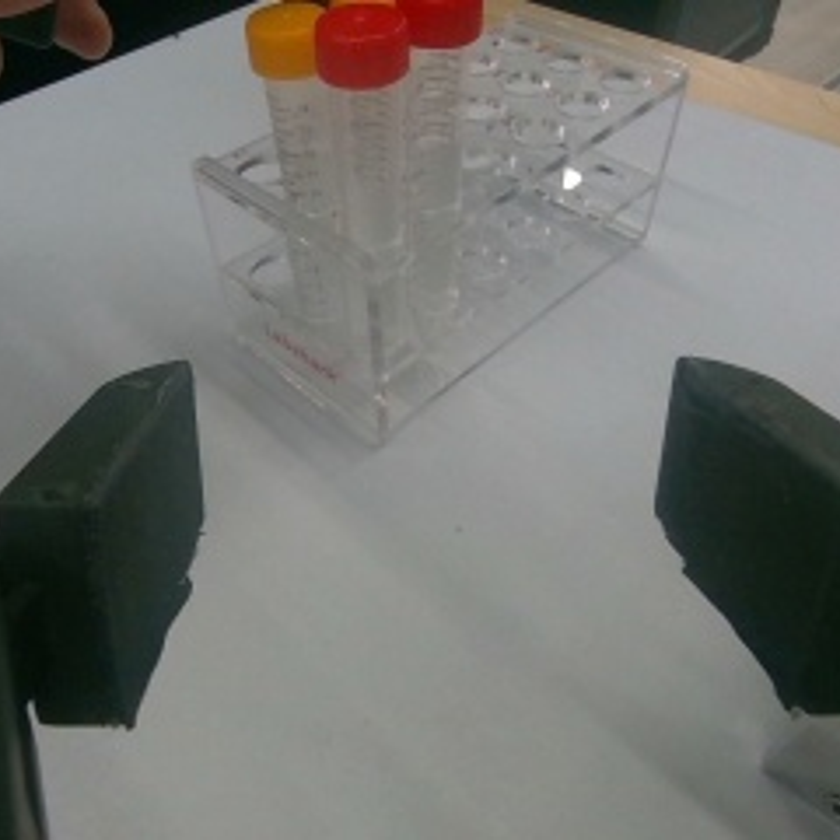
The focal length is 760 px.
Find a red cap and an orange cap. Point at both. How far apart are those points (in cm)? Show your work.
Red cap: at (369, 71), depth ≈ 16.4 cm
Orange cap: at (271, 43), depth ≈ 17.9 cm
Offset in the image plane ≈ 2.7 cm
Depth offset = 17.9 - 16.4 = 1.5 cm
Distance = √(offset in the image plane² + depth offset²) = √(2.7² + 1.5²) = 3.1 cm
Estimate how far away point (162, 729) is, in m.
0.192
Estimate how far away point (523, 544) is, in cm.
22.3
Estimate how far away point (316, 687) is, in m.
0.197
